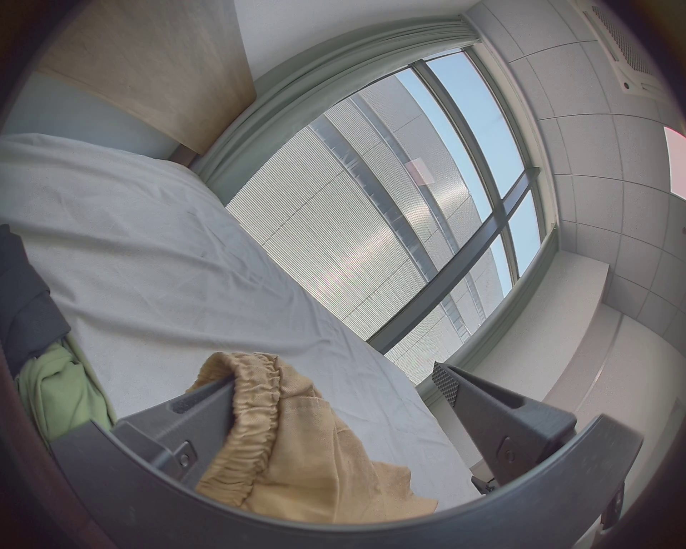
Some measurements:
What is the true 3D distance from the surface at [389, 201] to the surface at [361, 137] (centimetres)?
Answer:
Around 43.3 cm.
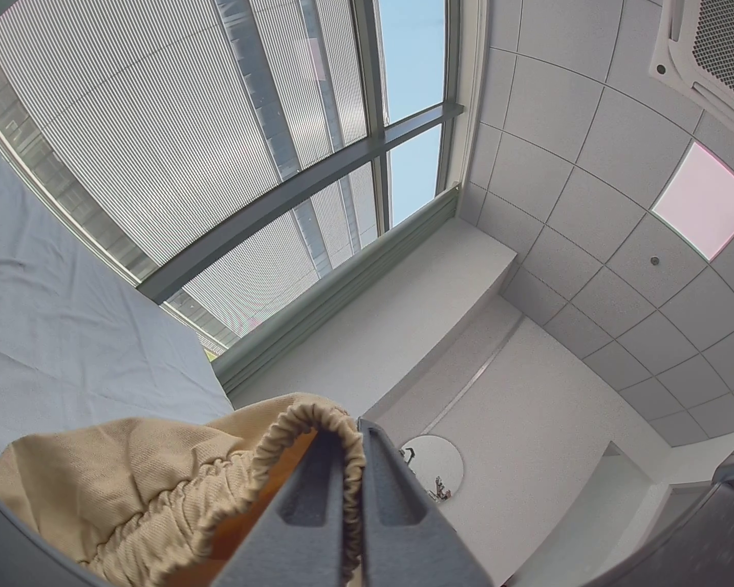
What is the true 3D distance from the surface at [426, 117] to the surface at [539, 160] (centimetres)?
Answer:
Around 92.0 cm.
